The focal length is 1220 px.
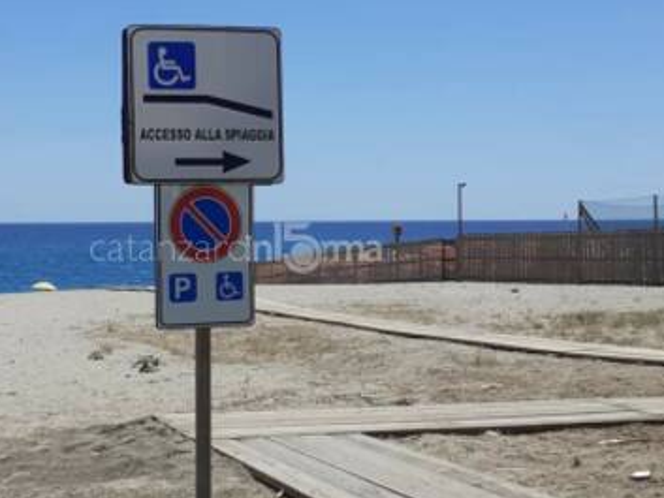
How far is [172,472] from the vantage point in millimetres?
8078

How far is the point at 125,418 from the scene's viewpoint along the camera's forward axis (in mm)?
11321

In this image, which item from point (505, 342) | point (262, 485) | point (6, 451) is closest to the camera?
point (262, 485)

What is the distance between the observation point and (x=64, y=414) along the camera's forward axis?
39.2 ft

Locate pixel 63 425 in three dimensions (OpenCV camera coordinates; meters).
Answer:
(-2.46, 1.62, 11.02)

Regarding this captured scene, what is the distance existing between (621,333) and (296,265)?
1025 inches

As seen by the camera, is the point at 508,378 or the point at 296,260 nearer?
the point at 508,378

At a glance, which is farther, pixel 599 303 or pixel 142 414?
pixel 599 303

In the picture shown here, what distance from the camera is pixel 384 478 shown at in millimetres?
7504

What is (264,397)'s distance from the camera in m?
12.4

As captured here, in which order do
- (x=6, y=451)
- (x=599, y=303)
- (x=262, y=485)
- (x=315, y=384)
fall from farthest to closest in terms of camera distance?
(x=599, y=303), (x=315, y=384), (x=6, y=451), (x=262, y=485)

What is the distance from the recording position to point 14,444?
980 cm

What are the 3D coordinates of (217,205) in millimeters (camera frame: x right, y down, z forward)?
(-384, -145, 4061)

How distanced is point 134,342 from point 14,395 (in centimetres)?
640

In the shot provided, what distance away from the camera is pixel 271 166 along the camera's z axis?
4101mm

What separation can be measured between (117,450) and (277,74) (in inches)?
216

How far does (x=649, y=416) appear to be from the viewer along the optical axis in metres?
9.76

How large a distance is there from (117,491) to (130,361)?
959 cm

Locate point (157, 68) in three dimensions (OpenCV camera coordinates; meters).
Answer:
(-0.57, -0.59, 3.93)

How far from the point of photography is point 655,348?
53.8 ft

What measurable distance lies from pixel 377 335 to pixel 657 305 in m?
7.23

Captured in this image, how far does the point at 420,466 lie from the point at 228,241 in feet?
13.5
